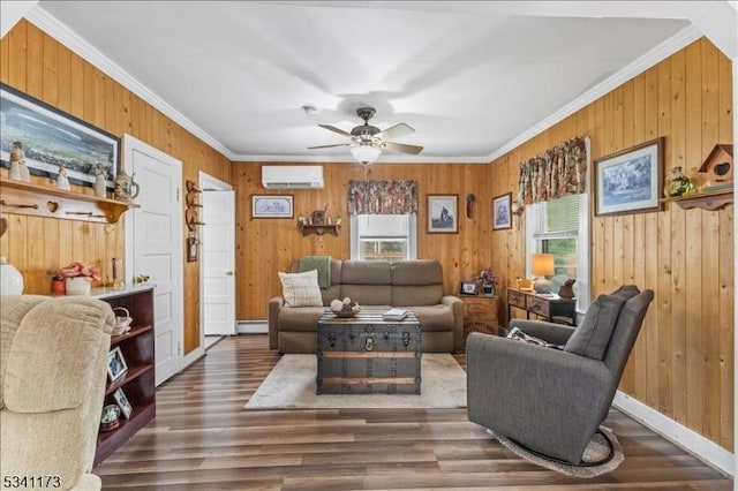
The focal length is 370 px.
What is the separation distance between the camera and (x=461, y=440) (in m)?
2.44

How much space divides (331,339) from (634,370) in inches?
93.2

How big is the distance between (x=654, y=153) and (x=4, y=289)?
3839mm

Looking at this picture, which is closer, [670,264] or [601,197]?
[670,264]

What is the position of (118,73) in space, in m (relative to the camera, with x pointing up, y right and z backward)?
(1.30, -1.89, -2.80)

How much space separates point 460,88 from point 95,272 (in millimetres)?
2995

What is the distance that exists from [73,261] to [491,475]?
2.87m

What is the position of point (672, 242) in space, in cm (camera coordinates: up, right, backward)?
(2, 198, -242)

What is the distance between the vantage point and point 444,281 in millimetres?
5562

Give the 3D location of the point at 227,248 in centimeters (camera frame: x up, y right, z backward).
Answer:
(-4, -205, -539)

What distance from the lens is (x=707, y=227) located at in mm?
2180

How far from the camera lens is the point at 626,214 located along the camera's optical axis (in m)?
2.83

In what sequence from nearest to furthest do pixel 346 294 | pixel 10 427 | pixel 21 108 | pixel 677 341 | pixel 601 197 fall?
pixel 10 427
pixel 21 108
pixel 677 341
pixel 601 197
pixel 346 294

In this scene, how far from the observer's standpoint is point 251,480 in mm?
2043

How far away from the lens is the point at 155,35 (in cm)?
234

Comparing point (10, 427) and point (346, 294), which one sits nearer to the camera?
point (10, 427)

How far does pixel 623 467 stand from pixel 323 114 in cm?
358

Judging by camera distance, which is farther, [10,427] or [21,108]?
[21,108]

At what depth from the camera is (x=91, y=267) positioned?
2.28 m

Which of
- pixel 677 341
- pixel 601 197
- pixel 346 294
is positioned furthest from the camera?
pixel 346 294

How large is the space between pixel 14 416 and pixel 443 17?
106 inches

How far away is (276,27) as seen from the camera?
226 centimetres

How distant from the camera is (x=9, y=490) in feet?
4.48
